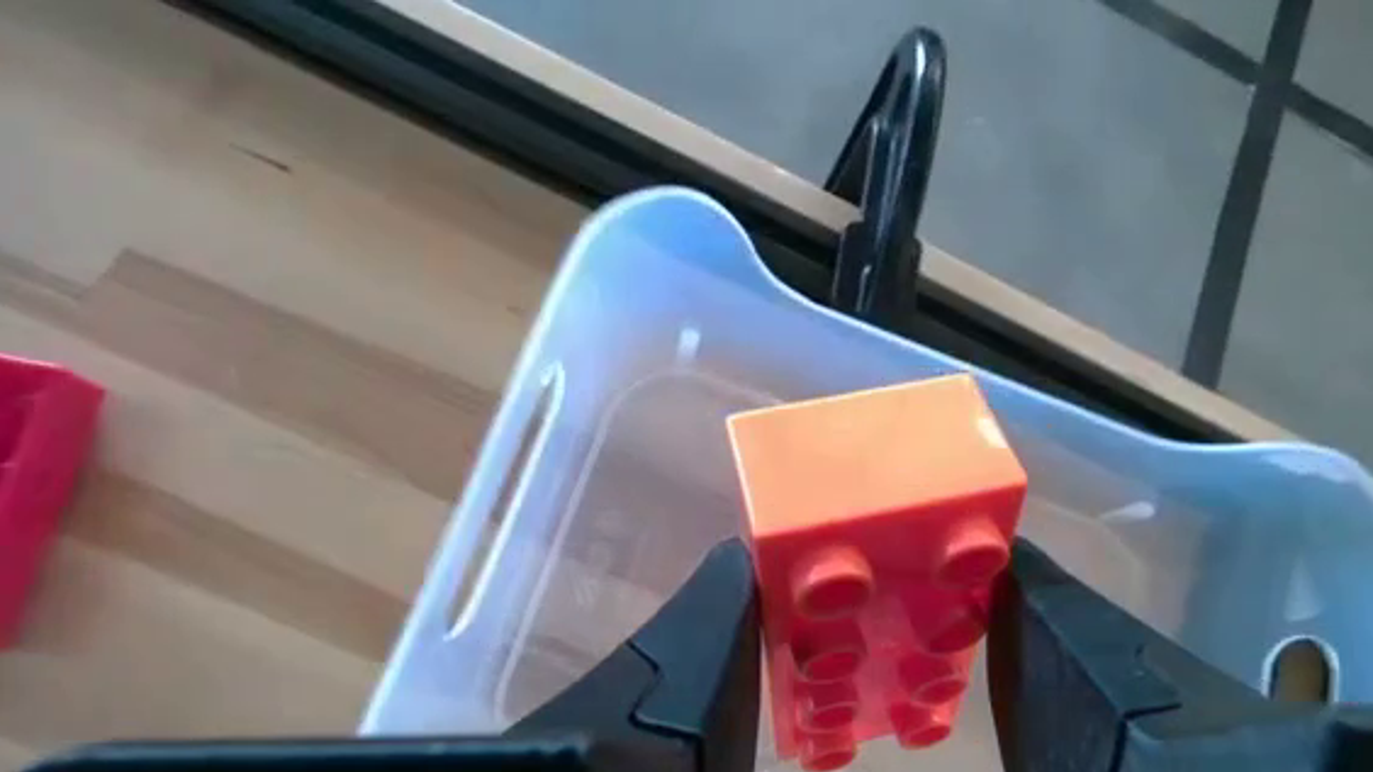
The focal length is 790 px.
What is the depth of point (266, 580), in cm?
20.0
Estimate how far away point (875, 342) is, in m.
0.20
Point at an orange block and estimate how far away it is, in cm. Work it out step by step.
Position in the image: (884, 483)
Opposite edges: (760, 592), (1006, 555)
Size in the image = √((1006 - 760)² + (592 - 555)²) = 249 px
True size ≈ 2.8 cm
Depth = focal length × true size / size in the image = 790 × 2.8 / 249 = 8.9 cm
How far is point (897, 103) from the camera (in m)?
0.24
